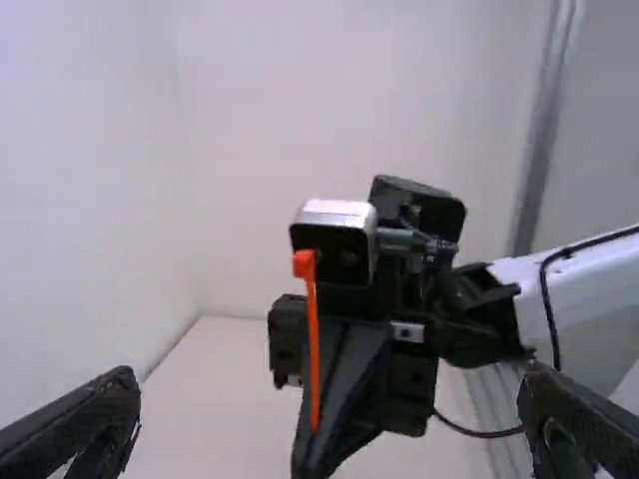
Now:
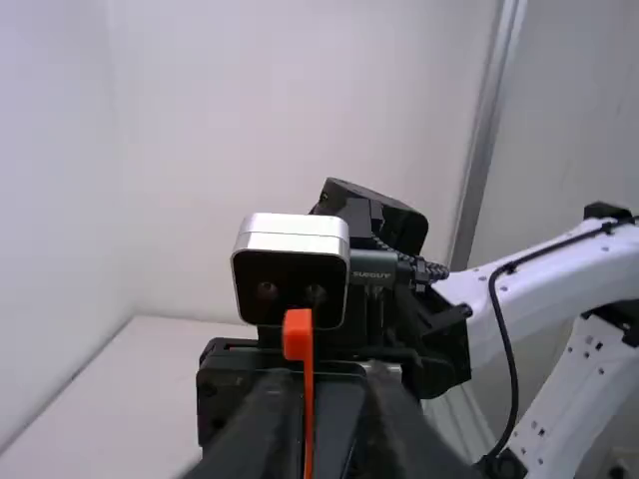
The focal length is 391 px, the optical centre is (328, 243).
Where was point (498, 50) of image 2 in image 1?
[555, 51]
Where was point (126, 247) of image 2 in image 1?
[194, 253]
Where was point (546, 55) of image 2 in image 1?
[608, 52]
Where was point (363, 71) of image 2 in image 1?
[416, 80]
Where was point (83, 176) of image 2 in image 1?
[159, 187]
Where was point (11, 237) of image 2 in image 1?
[104, 242]
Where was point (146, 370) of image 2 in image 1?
[213, 366]
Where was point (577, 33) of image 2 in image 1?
out of view
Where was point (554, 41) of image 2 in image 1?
[617, 37]
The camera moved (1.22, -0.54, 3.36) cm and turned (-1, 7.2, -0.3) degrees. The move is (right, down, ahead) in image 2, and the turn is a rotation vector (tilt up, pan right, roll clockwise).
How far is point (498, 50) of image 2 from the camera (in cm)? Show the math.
Match in image 1: (555, 51)
Lens distortion: small
With the camera's turn undone = (555, 51) rotated by (1, -7.2, 0.3) degrees = (496, 56)
Parallax in y = 56 - 50 = 6 px, too small to triangulate
Depth by eye ~ 74.6 cm
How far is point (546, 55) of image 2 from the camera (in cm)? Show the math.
Match in image 1: (608, 52)
Lens distortion: small
With the camera's turn undone = (608, 52) rotated by (1, -7.2, 0.3) degrees = (542, 60)
Parallax in y = 60 - 55 = 5 px, too small to triangulate
Depth by eye ~ 75.0 cm
